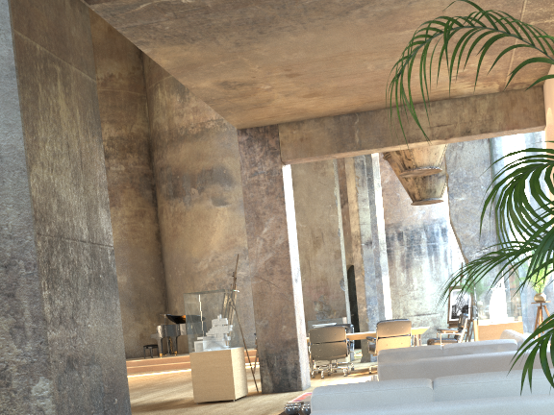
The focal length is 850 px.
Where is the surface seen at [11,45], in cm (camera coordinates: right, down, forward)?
(-146, -87, 492)

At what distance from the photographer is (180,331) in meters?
24.9

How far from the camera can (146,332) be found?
90.6ft

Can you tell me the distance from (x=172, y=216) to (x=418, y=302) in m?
8.30

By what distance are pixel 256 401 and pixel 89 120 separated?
245 inches

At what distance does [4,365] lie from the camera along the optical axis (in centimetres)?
473

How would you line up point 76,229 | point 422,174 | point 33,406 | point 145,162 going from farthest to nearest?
point 145,162 > point 422,174 > point 76,229 > point 33,406

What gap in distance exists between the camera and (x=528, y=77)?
11.4 meters

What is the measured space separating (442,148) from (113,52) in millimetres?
15261

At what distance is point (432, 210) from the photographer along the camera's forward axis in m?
25.4

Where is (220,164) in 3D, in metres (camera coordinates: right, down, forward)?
(-1.73, -1.27, 26.74)

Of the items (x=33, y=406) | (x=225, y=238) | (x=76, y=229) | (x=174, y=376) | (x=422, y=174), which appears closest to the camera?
(x=33, y=406)

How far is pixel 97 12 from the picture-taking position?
783 cm

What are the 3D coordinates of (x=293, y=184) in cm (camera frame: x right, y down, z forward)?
(38, -48, 1955)

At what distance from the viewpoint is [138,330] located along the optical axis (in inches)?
1081

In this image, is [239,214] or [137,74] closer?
[239,214]

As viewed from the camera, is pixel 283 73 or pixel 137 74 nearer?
pixel 283 73

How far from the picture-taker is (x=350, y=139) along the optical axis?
1231 centimetres

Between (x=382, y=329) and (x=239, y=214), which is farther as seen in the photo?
(x=239, y=214)

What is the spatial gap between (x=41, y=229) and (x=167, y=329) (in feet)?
66.6

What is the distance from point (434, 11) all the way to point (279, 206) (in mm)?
4468

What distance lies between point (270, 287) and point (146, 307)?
637 inches

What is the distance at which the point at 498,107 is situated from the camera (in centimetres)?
1195
